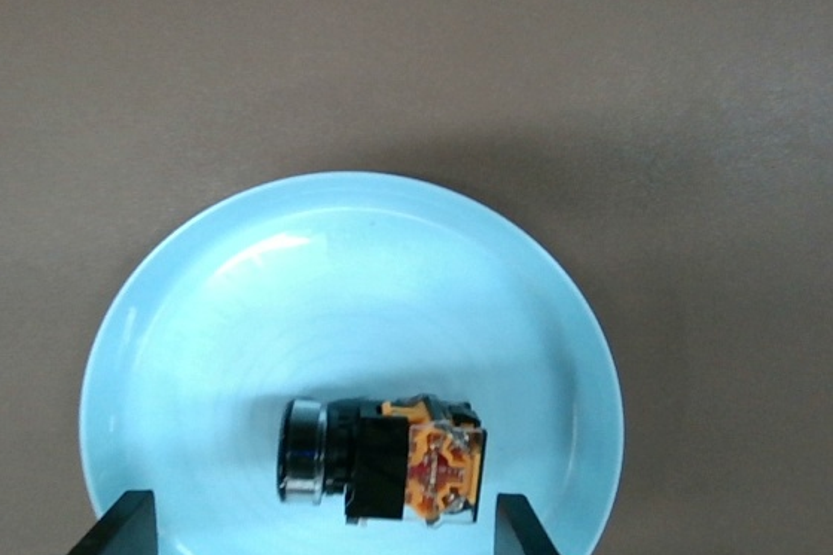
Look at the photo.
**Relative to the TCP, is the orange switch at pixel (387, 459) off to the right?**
Yes

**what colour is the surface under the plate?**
The surface is a plain greyish brown.

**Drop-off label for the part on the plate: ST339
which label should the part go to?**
ST339

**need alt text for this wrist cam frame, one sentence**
A black and orange switch-like component lies on a light blue plate, with two dark gripper fingertips at the bottom edge.

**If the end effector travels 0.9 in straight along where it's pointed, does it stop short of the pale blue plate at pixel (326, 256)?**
Yes

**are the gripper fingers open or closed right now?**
Open, spread apart

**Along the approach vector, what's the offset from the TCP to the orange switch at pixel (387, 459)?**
0.8 in

